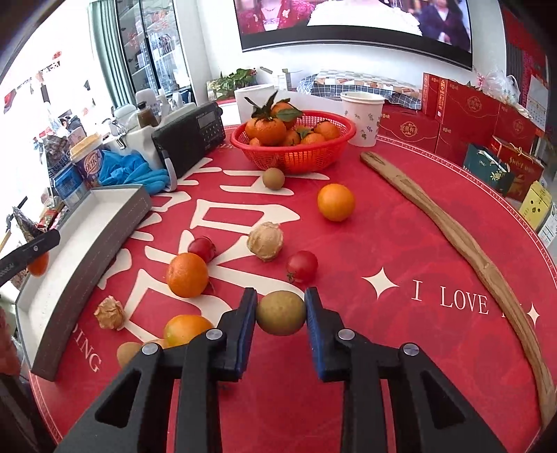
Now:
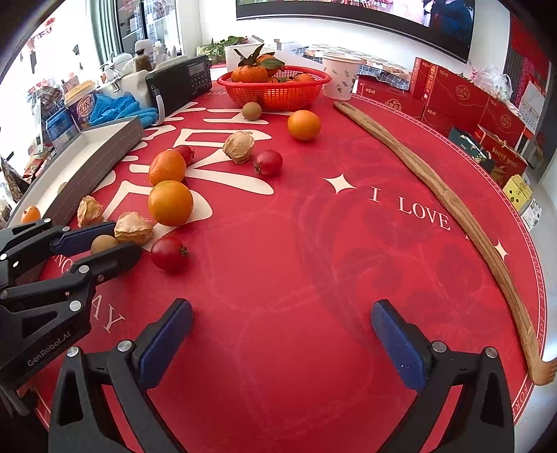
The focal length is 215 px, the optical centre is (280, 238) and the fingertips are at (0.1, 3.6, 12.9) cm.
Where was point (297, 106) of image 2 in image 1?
[322, 165]
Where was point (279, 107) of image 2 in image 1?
[303, 170]
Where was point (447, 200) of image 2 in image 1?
[487, 277]
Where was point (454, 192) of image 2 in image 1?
[493, 263]
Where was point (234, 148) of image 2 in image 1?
[260, 248]
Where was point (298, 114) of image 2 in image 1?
[330, 190]
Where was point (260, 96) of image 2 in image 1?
[281, 159]
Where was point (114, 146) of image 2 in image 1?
[123, 219]
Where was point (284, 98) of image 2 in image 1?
[308, 160]
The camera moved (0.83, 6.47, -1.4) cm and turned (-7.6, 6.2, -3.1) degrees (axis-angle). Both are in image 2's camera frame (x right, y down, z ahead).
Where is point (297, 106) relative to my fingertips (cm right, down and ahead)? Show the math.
Same point in image 1: (322, 165)
Lens distortion: too large to triangulate
Depth by eye ≈ 26.0 cm
Right of the camera ≈ 2.3 cm
Down from the camera ≈ -18.6 cm
From the fingertips = (right, down, depth) − fingertips = (2.3, -18.6, 26.0) − (0.1, 3.6, 12.9) = (2.2, -22.2, 13.1) cm
Would closing now pinch that exact spot? no
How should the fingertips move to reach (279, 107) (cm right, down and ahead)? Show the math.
Same point in image 1: (303, 170)
Lens distortion: too large to triangulate
Depth by eye ≈ 25.5 cm
Right of the camera ≈ -0.2 cm
Down from the camera ≈ -17.9 cm
From the fingertips = (right, down, depth) − fingertips = (-0.2, -17.9, 25.5) − (0.1, 3.6, 12.9) = (-0.3, -21.5, 12.6) cm
Would closing now pinch that exact spot? no
